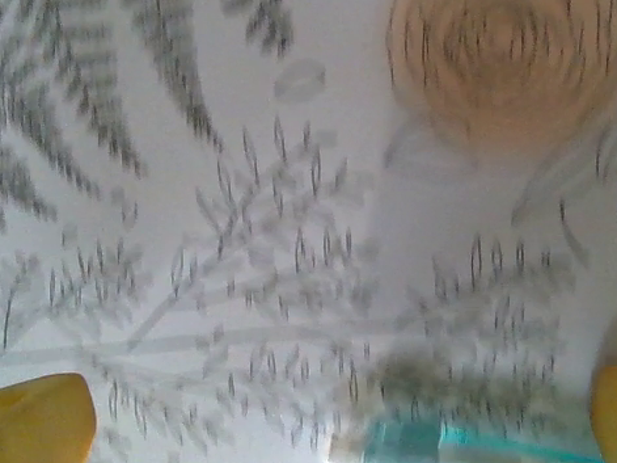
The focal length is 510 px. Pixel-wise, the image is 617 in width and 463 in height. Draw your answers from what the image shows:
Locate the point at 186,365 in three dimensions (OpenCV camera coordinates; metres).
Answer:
(-0.027, 0.030, 0.118)

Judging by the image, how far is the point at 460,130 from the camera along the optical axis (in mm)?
86

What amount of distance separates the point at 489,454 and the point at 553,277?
0.132ft

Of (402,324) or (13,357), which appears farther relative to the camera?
(13,357)

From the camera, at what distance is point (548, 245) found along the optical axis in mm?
88

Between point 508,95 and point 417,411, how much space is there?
6.5 centimetres

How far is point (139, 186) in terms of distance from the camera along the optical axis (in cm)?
10.6

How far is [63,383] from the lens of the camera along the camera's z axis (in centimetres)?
8.9

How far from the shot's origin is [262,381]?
114 millimetres

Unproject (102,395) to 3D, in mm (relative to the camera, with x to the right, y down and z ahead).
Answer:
(-49, 39, 128)

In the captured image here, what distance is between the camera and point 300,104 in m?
0.092

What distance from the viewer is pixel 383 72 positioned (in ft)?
0.282

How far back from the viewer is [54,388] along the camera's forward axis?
0.087 m

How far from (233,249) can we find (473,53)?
0.059m

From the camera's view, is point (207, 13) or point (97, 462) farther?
point (97, 462)

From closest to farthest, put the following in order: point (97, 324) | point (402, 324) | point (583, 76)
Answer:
point (583, 76) → point (402, 324) → point (97, 324)

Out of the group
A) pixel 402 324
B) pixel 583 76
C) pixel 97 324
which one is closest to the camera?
pixel 583 76

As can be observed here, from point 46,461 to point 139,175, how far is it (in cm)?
5.2

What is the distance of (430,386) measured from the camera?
103mm

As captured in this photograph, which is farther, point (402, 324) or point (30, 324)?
point (30, 324)

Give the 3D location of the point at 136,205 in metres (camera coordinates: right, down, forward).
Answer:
(-0.035, -0.006, 0.108)

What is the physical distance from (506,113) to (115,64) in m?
0.073

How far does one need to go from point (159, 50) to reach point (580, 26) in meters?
0.073
